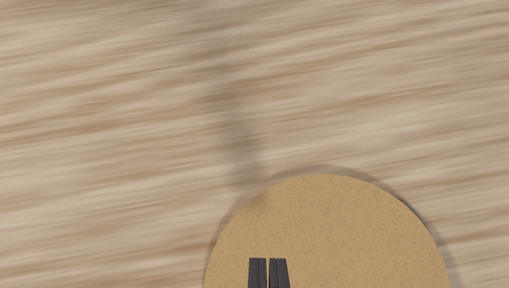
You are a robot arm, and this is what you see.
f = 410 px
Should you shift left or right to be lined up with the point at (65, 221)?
Left, I think.

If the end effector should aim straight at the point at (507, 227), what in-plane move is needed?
Correction is 103 mm right and 4 mm up.

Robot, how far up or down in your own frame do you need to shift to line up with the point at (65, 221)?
About 8 mm up.

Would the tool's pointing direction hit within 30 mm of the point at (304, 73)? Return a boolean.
false

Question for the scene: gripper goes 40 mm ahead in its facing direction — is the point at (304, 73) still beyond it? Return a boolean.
true

